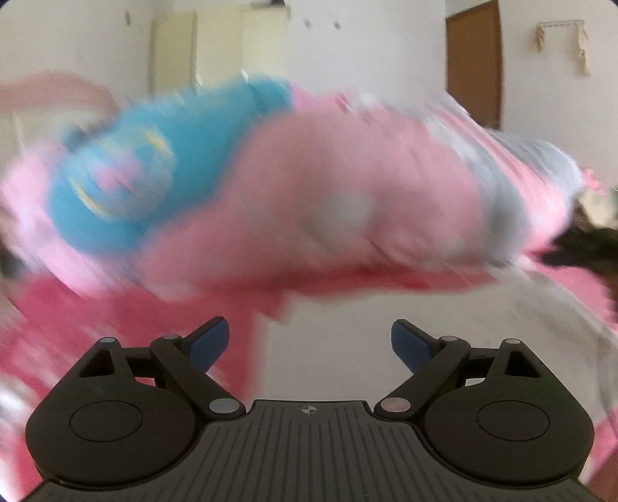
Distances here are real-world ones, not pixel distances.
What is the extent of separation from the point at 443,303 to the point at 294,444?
0.363 metres

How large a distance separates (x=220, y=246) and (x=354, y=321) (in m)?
0.210

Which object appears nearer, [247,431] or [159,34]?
[247,431]

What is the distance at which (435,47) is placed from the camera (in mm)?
2274

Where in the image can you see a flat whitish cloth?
(425,328)

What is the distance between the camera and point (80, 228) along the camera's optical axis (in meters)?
0.319

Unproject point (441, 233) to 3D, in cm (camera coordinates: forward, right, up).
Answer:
(44.6, 22.5, 3.0)

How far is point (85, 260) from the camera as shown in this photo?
0.371 meters

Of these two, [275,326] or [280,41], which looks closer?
[275,326]

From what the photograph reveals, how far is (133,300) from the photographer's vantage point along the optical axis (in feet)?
1.219

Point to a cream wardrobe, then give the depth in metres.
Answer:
[174,50], 1.670 metres

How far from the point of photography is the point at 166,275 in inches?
16.05

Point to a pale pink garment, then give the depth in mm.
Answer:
(328, 181), 369 mm

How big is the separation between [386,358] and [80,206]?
0.417 metres

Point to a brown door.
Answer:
(473, 62)

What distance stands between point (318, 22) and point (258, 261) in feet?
9.034

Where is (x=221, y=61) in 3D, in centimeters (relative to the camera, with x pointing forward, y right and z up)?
(177.9, -65.7, 144.6)

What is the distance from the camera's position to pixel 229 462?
0.144ft

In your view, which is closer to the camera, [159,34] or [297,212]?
[297,212]

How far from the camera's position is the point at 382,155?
0.373 m

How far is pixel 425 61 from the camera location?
2.351m
